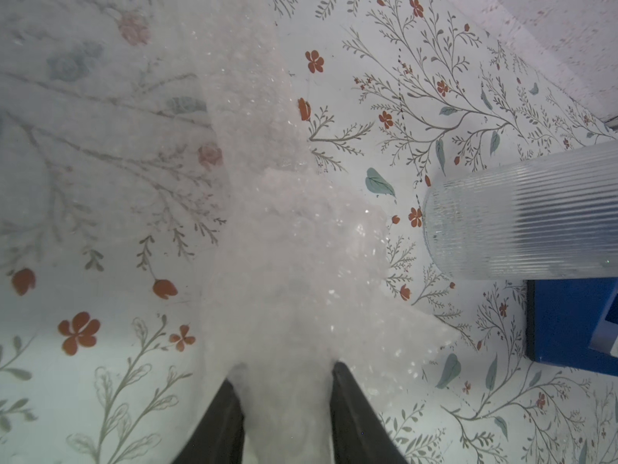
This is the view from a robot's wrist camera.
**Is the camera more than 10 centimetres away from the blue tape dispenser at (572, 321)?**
Yes

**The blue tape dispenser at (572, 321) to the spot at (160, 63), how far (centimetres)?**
Estimated: 39.0 centimetres.

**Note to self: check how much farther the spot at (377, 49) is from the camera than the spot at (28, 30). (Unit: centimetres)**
Something like 9.9 centimetres.

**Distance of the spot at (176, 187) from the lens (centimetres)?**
Its depth is about 13.4 centimetres.

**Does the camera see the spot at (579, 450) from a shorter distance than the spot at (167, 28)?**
No

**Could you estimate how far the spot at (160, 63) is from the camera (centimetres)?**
I'd say 13.5 centimetres.

